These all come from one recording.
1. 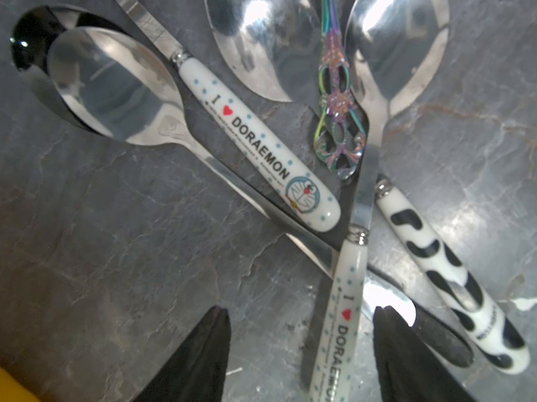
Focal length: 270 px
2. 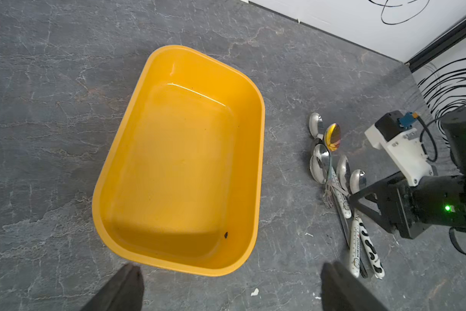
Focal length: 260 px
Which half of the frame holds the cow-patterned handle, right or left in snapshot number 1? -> Right
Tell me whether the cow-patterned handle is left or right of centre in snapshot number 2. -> Right
